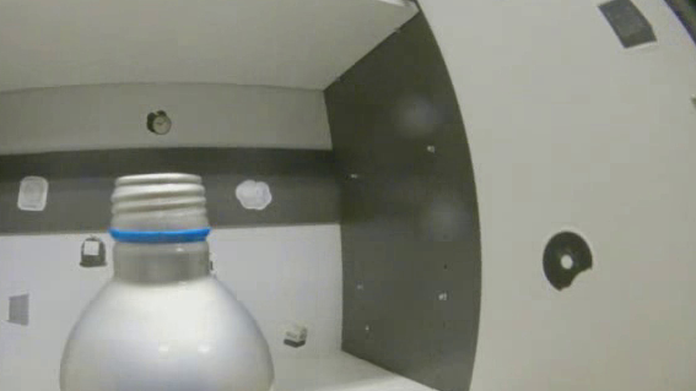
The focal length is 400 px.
### Check whether the spot at <297, 340> lies at a greater depth than the bottle at <166, 379>. (yes/no)
Yes

### How far is the spot at <183, 351> from me, looking through this camera?
About 0.076 m

### Tell me the distance between the camera and the spot at <168, 291>.
About 0.084 m

### Let me know the depth of the spot at <278, 293>.
About 0.488 m

### Give me the depth of the spot at <424, 297>.
About 0.387 m

### The spot at <408, 151> is how far from the camera?
About 0.421 m

### what depth is the spot at <152, 299> at
About 0.081 m

